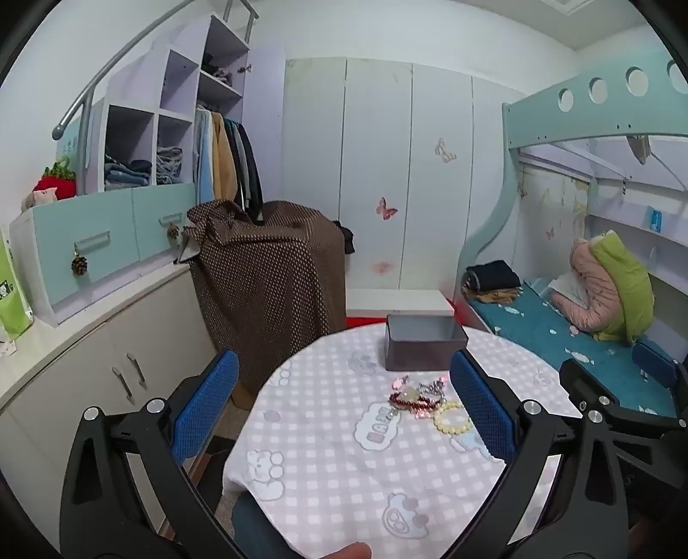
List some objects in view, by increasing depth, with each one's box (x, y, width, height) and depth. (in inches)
1. yellow bead bracelet: [433, 401, 40, 34], 12.1 in
2. gray open box: [385, 314, 83, 58], 16.7 in
3. folded dark clothes: [127, 160, 25, 15], 25.4 in
4. brown patterned cloth: [186, 200, 160, 195], 34.4 in
5. hanging tan garment: [211, 112, 27, 88], 41.2 in
6. brown patterned cloth: [462, 284, 60, 20], 51.7 in
7. folded dark clothes: [462, 260, 59, 32], 53.1 in

